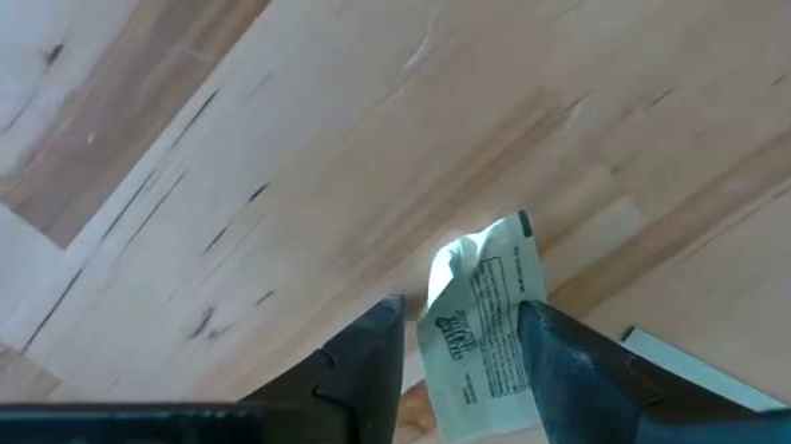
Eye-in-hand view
in-plane offset from the gripper axis to the packet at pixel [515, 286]: right by 0.4 inches, up by 0.5 inches
